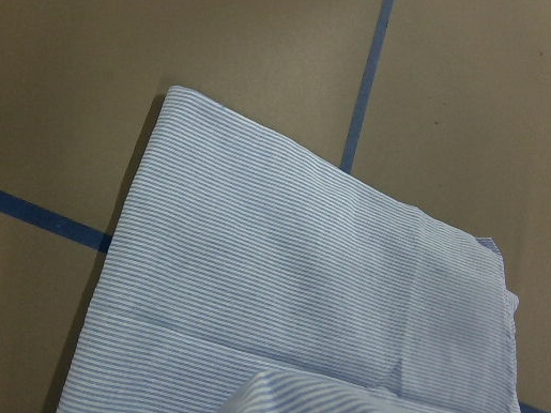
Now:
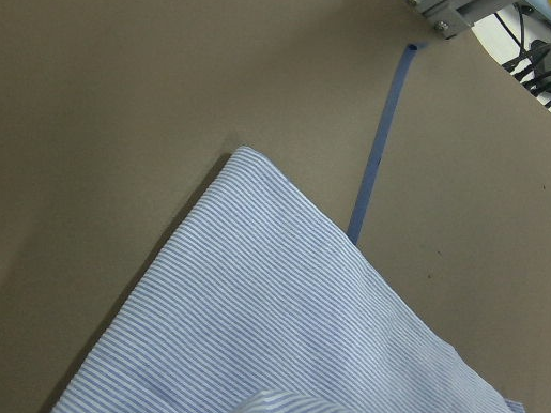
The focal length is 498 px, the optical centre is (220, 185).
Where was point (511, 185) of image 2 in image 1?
[511, 51]
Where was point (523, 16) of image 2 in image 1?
out of view
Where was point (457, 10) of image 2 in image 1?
out of view
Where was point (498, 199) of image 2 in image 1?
[498, 62]
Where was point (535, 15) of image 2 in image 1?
out of view
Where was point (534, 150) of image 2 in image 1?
[532, 21]
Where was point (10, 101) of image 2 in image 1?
out of view
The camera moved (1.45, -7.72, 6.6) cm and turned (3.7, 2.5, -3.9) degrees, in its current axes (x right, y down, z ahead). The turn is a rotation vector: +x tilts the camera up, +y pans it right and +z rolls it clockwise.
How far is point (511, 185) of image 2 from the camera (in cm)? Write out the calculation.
Same point in image 1: (511, 51)
Lens distortion: small
Corrected for the turn = (511, 51) rotated by (-3.7, -2.5, 3.9) degrees = (486, 106)
Parallax in y = 106 − 185 = -79 px
Pixels from centre = 106 − 185 = -79 px
Depth = (focal length × move down − pixels from centre × move ahead) / parallax = (498 × (-7.72) − (-79) × 6.6) / (-79) = (-3844.56 − (-521.4)) / (-79) = -3323.16 / (-79) = 42.1 cm
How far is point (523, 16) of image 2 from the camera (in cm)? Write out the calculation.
Same point in image 1: out of view, so can't triangulate
Depth by eye ≈ 67.8 cm
